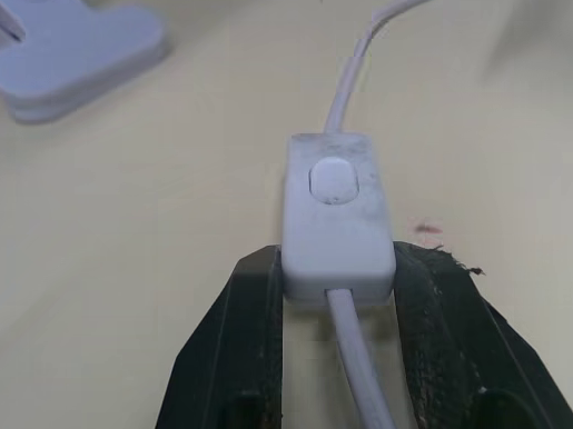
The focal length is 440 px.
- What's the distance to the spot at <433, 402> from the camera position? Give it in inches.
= 3
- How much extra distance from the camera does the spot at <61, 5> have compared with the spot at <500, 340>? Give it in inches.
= 5
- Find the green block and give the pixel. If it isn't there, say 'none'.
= none
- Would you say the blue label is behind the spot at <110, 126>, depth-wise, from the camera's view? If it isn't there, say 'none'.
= none
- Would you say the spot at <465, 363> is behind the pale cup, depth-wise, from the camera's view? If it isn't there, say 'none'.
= none
